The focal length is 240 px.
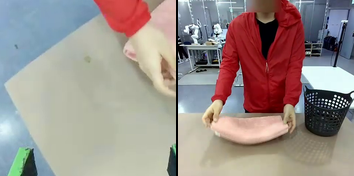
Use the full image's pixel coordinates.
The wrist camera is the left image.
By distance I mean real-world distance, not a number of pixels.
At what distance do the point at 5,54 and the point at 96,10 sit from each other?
2.552ft

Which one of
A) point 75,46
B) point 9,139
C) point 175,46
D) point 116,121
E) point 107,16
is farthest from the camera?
point 9,139

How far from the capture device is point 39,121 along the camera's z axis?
26.91 inches

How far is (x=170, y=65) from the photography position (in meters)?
0.475

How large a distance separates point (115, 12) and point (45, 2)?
4.909 ft

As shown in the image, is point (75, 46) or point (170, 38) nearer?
point (170, 38)

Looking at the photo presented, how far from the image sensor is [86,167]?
2.063 feet

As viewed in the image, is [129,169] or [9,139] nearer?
[129,169]

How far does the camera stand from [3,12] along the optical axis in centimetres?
189.0

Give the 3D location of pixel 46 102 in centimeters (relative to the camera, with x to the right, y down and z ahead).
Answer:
(-12.0, 4.2, 69.1)

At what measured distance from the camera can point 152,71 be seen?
1.558 feet

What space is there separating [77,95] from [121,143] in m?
0.180

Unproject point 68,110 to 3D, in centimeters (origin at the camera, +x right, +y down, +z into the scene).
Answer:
(-5.6, 6.3, 67.3)

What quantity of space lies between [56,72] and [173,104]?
0.346m

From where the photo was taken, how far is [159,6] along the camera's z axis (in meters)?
0.651

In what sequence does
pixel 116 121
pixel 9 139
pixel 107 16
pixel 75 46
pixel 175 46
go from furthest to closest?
1. pixel 9 139
2. pixel 75 46
3. pixel 116 121
4. pixel 175 46
5. pixel 107 16

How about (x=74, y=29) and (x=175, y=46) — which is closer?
(x=175, y=46)

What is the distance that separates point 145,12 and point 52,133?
40.9 cm

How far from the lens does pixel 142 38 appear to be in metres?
0.474

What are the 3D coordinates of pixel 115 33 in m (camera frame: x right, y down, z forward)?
(0.081, -0.160, 0.693)

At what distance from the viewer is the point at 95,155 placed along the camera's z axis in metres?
0.631

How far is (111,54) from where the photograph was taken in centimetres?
68.3

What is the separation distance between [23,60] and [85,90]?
118.8 centimetres
